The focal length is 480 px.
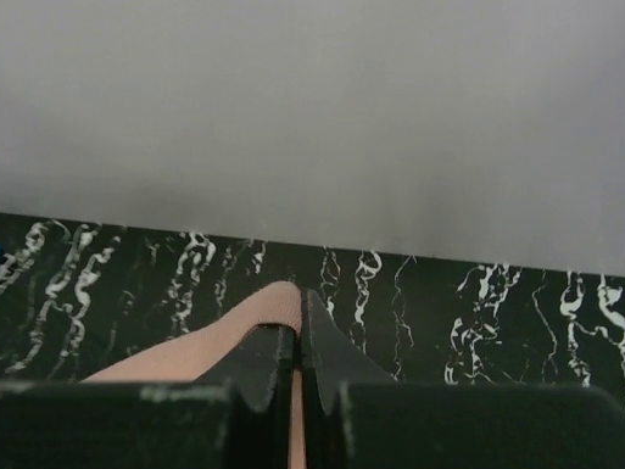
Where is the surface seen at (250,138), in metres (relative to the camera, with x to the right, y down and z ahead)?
(-0.055, -0.085, 0.420)

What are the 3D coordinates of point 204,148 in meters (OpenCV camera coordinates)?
(-0.101, -0.081, 0.444)

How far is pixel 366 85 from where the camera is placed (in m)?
0.34

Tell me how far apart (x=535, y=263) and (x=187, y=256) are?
1.342 ft

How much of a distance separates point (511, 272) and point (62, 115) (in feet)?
1.60

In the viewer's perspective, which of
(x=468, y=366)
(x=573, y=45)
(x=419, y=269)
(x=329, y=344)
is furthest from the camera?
(x=419, y=269)

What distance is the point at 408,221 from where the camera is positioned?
49.9cm

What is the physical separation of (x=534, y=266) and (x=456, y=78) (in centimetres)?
29.6

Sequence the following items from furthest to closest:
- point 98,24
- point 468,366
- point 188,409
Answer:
point 468,366 > point 98,24 > point 188,409

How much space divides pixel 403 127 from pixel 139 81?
0.697 ft

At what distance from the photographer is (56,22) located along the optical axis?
33.5cm

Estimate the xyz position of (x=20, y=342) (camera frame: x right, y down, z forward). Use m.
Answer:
(-0.353, 0.131, 0.563)

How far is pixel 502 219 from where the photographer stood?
1.534 ft

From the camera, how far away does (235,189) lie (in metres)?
0.50

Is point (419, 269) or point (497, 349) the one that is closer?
point (497, 349)

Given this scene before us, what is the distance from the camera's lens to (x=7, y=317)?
1.909 feet

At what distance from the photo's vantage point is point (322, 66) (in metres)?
0.33

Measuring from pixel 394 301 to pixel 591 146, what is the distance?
254 millimetres

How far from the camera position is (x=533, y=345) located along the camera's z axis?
0.49m

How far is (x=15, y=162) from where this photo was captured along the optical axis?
52.7 centimetres

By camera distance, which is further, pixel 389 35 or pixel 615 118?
pixel 615 118

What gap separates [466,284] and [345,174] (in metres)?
0.20
